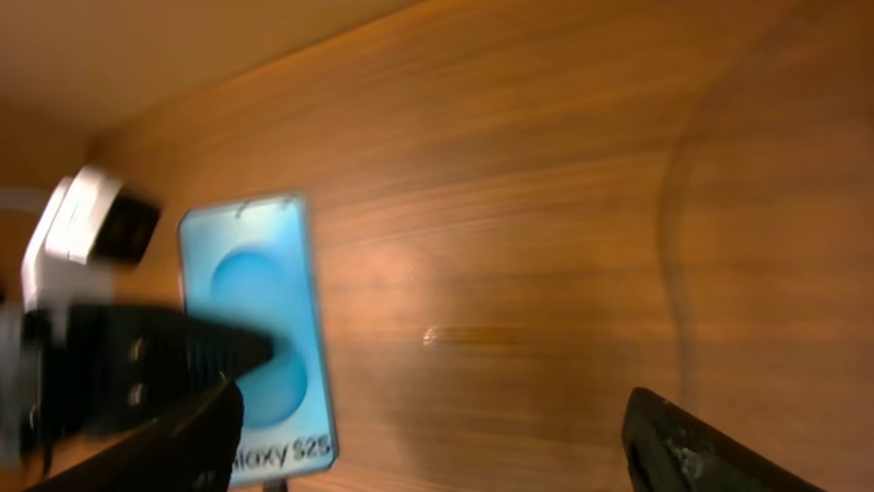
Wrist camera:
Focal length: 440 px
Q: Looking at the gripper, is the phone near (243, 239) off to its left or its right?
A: Left
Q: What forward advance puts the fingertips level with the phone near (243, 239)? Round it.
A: Approximately 6 inches
